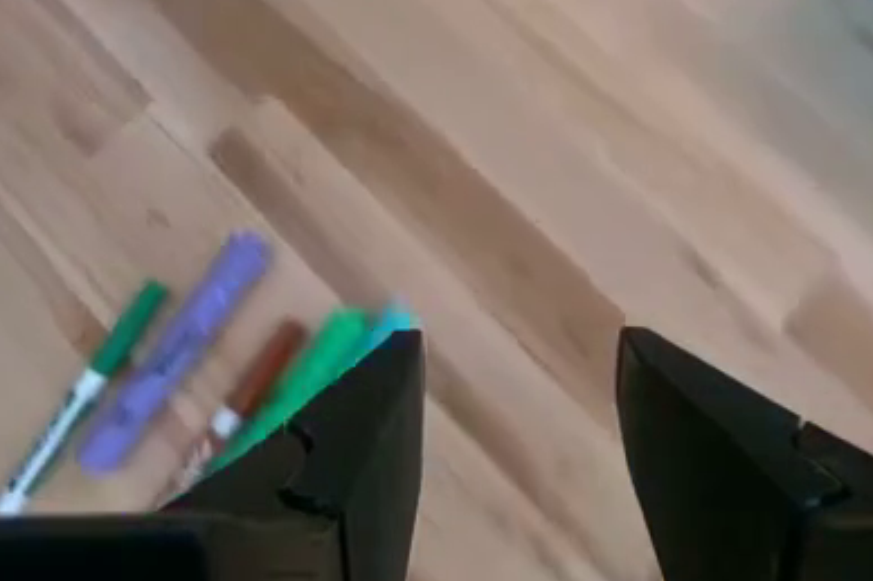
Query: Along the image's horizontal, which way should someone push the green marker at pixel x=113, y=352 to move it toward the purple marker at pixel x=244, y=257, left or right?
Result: right
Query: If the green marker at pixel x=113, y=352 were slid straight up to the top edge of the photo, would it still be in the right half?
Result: no
